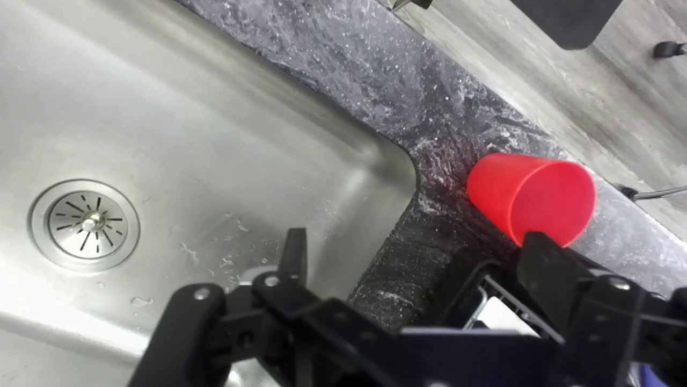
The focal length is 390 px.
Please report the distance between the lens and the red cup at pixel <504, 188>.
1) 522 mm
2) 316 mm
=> 2
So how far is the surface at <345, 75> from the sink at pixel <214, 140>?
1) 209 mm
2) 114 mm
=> 1
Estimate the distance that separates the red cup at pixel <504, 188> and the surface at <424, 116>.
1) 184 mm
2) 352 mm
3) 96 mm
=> 3
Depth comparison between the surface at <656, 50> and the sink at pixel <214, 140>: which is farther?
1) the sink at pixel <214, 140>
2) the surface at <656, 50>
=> 2
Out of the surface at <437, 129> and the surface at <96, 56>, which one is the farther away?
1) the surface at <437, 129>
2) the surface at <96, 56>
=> 2
